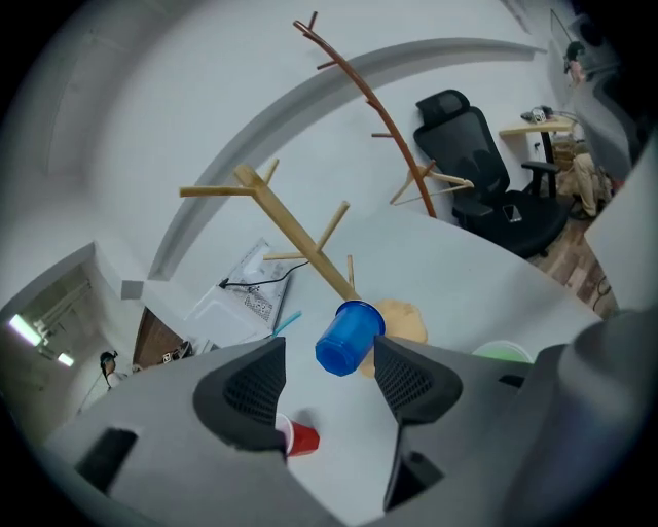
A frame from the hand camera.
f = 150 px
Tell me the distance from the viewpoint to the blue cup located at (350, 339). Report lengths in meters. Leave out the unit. 0.145
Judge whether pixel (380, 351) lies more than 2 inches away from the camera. Yes.
